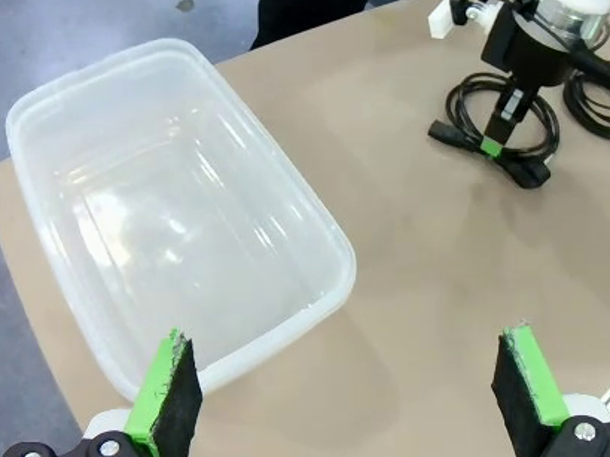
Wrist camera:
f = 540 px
How far back is the bin at column 170, row 212 relative to the point at column 320, row 305, as seen by the camera?
Answer: 0.15 m
How far back is the point at column 27, row 23 relative to the point at column 305, row 313, as seen by the camera?
Answer: 1.58 m
How far back is the point at column 146, row 6 relative to the point at column 497, row 152, as seen by the camera?
Answer: 1.49 m
What's the camera's distance to the point at column 5, row 70?
Answer: 1.83 m
